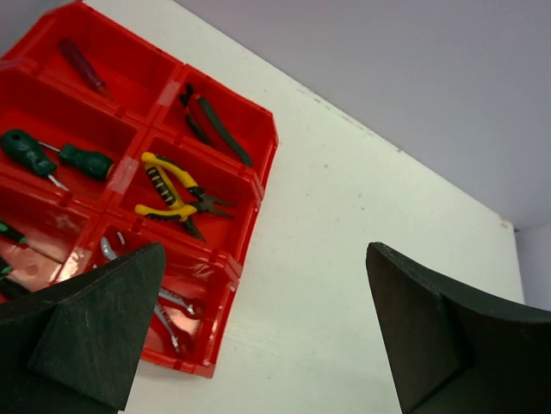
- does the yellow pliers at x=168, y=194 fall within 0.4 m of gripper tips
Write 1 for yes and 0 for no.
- 1
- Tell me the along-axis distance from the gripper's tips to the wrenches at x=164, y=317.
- It's 0.069 m.
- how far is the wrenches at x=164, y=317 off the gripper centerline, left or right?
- Should be 0.126 m left.
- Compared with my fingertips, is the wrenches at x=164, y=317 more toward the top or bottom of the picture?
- The wrenches at x=164, y=317 is nearer the bottom of the picture than the fingertips.
